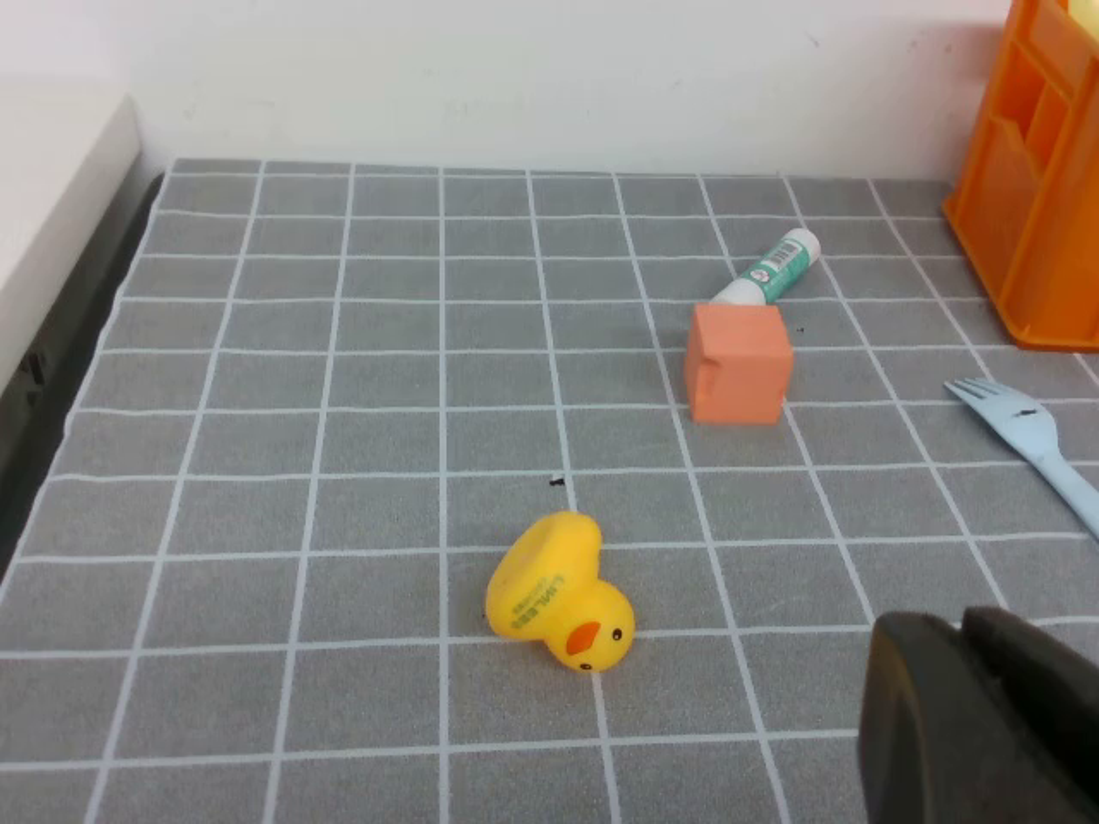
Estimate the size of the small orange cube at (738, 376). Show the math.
Actual size ≈ 5.0 cm
Endpoints: (738, 306), (738, 423)
Size in pixels = 423 - 306 = 117 px
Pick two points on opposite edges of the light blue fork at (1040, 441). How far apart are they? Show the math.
Actual size ≈ 1.9 cm
Endpoints: (1024, 457), (1055, 427)
Size in pixels = sqrt((1055 - 1024)^2 + (457 - 427)^2) = 43 px
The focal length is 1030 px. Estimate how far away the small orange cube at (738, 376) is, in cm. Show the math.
Depth = focal length * actual size / size in pixels = 1030 * 5.0 / 117 = 44.0 cm
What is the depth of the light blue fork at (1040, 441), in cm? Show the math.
Depth = focal length * actual size / size in pixels = 1030 * 1.9 / 43 = 45.5 cm
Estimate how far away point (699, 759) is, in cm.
32.0
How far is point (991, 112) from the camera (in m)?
0.53
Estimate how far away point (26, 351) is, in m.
0.45
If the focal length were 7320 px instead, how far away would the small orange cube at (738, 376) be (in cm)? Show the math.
Depth = focal length * actual size / size in pixels = 7320 * 5.0 / 117 = 312.8 cm
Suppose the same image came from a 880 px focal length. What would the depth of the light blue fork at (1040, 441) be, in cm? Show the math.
Depth = focal length * actual size / size in pixels = 880 * 1.9 / 43 = 38.9 cm
